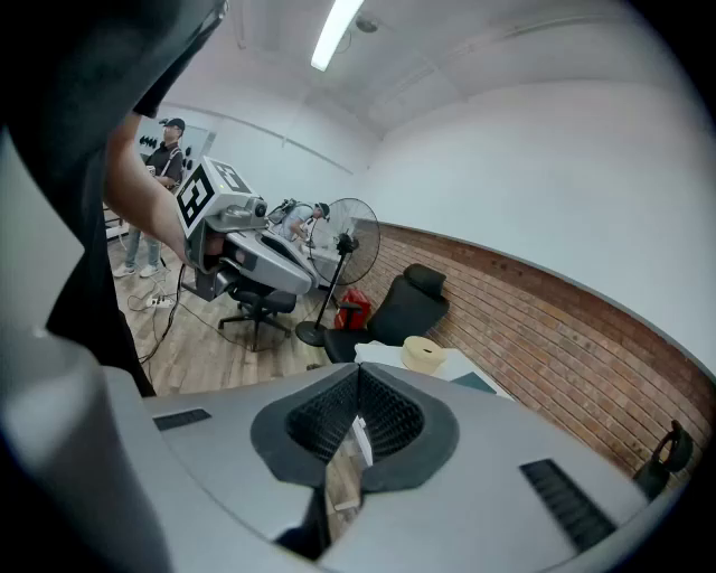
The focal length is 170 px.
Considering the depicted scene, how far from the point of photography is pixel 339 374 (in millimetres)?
97

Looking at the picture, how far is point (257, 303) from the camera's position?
1.184 meters

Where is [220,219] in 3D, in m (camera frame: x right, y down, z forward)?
(-0.155, -0.072, 0.153)

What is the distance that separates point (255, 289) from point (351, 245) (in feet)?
4.624

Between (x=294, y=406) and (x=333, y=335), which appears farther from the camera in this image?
(x=333, y=335)

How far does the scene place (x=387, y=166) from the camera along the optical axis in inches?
88.23

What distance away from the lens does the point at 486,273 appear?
1.024m

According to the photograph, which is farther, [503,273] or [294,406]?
[503,273]

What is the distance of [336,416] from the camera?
0.084 m

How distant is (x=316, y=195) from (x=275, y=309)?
2.171m

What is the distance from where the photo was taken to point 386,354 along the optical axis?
2.314 feet

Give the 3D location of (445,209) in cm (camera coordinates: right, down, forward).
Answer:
(72.2, -61.5, 125.6)

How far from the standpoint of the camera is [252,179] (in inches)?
84.47

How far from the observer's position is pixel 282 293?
1486 mm

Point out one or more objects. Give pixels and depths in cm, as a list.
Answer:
- standing fan [347,242]: 156.0 cm

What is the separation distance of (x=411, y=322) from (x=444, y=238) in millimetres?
799

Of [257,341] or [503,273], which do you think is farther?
[257,341]

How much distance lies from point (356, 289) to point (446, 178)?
1.752 meters
